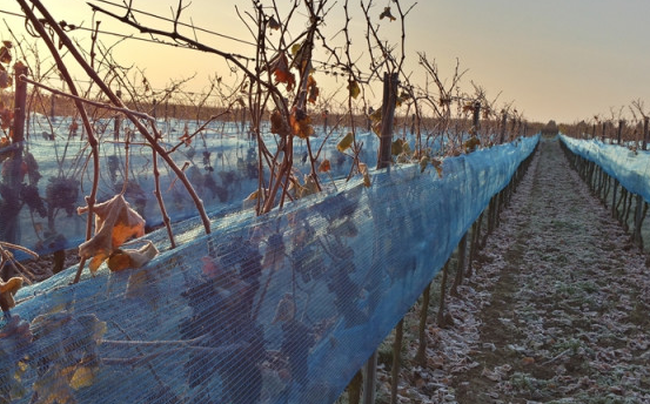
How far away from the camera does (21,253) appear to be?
4240 mm

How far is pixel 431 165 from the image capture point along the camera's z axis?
153 inches

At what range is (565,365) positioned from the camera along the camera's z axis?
176 inches

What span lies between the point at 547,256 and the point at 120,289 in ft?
25.1

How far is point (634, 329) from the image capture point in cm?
525

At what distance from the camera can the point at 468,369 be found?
4392mm

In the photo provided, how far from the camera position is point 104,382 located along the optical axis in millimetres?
1057

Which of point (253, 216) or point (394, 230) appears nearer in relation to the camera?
point (253, 216)

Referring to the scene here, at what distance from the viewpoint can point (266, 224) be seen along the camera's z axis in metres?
1.69

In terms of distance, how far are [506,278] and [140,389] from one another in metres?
6.29

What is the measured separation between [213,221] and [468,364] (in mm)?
3013

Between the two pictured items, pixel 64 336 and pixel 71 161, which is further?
pixel 71 161

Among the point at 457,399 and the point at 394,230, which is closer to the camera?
the point at 394,230

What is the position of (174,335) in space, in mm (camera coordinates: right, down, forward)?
(-317, 281, 1231)

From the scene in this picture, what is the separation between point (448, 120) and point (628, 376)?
119 inches

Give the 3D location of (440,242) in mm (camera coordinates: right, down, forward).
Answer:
(777, 274, 3907)

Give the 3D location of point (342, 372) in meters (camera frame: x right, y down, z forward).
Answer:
(0.06, 0.62, 2.12)

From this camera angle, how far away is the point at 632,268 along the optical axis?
292 inches

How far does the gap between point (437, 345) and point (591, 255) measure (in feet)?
14.4

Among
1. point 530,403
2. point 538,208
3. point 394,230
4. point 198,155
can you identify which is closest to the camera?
point 394,230

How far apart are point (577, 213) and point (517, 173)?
4.94 metres

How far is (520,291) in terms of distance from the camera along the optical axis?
6326 mm

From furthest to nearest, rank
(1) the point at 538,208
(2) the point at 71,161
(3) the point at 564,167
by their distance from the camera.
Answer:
(3) the point at 564,167, (1) the point at 538,208, (2) the point at 71,161
